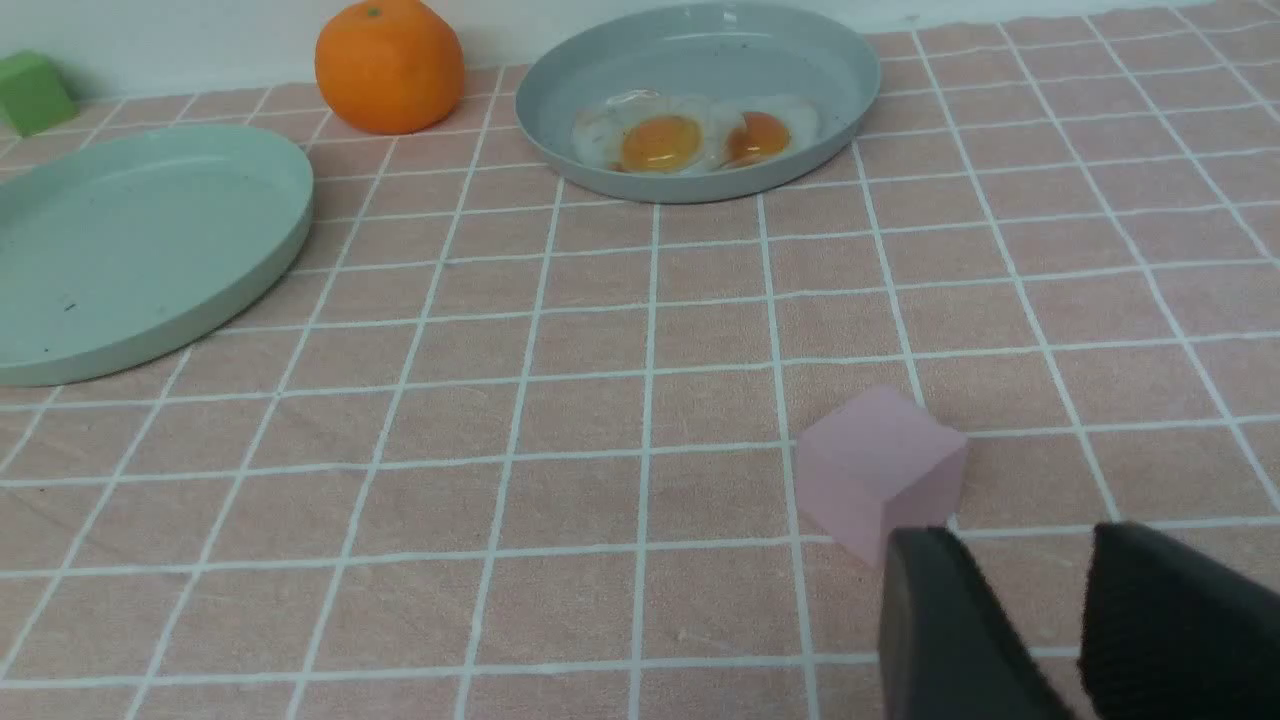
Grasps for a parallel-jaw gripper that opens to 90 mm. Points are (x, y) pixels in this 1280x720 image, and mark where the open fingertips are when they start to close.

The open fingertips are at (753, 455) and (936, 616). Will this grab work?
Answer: Yes

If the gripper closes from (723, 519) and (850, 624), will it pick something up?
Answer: No

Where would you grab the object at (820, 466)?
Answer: [[764, 480], [993, 505]]

